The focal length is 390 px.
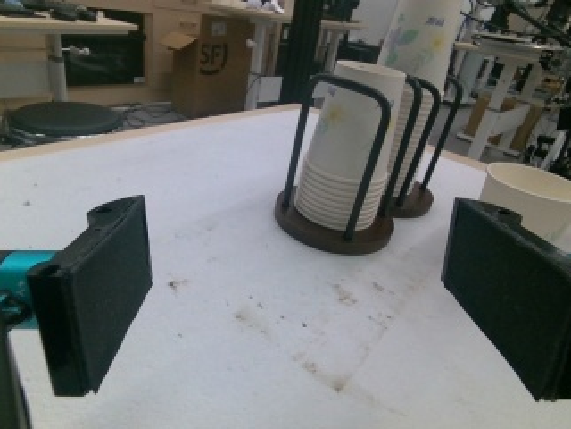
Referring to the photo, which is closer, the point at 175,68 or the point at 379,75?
the point at 379,75

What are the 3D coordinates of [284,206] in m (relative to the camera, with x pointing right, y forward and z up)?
(-0.001, 0.346, 0.007)

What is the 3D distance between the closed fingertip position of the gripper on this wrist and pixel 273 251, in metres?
0.19

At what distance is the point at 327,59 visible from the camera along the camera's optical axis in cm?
304.5

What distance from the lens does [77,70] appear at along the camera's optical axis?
94.50 inches

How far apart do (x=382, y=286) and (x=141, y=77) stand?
9.583 ft

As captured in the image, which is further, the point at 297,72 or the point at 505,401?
the point at 297,72

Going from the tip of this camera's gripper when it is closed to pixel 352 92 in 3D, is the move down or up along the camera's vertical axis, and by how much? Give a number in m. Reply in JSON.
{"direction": "up", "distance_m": 0.096}

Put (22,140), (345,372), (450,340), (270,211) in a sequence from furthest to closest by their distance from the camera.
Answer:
(22,140), (270,211), (450,340), (345,372)

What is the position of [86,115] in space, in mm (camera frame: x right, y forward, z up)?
(-603, 1134, 300)

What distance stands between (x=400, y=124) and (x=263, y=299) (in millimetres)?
189

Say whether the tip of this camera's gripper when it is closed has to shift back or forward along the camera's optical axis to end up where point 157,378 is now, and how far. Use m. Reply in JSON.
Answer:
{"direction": "forward", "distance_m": 0.075}

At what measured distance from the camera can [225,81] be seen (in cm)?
272.8

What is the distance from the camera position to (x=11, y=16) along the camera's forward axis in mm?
1293

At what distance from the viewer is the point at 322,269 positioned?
29.5 centimetres

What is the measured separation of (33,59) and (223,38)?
1.20 metres

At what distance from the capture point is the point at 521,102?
117.95 inches

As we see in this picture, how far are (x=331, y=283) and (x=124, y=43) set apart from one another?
283.1 centimetres

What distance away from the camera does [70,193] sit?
1.074 ft

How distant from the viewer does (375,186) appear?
0.31 metres

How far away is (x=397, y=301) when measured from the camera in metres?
0.28

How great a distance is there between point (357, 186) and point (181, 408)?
199 millimetres

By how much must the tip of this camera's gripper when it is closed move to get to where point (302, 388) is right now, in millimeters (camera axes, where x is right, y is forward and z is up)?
(6, 85, -82)

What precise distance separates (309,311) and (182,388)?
0.310 feet

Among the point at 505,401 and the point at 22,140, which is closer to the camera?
the point at 505,401

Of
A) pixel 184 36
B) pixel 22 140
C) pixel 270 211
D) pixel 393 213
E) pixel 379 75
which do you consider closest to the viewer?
pixel 379 75

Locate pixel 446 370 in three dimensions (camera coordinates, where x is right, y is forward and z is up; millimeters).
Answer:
(93, 228, -90)
